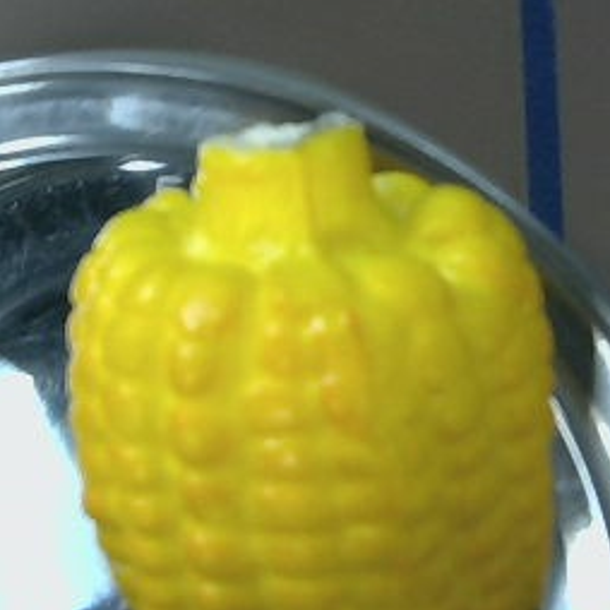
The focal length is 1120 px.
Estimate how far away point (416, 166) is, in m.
0.234
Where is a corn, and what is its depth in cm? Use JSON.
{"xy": [308, 438], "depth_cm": 10.0}
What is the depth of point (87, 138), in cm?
22.1
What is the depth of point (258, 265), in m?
0.106
